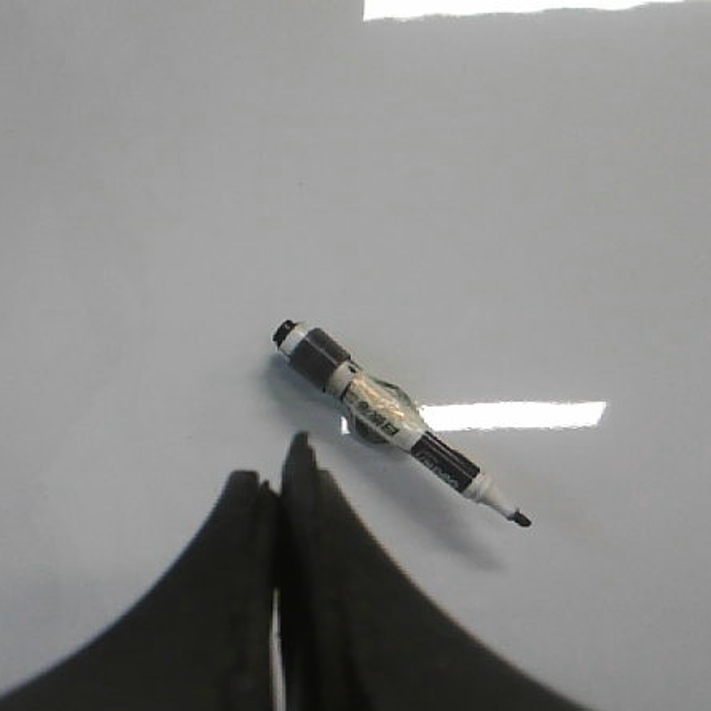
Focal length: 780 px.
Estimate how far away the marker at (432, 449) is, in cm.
33.7
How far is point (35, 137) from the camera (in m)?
0.398
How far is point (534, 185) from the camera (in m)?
0.389
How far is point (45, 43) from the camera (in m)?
0.408
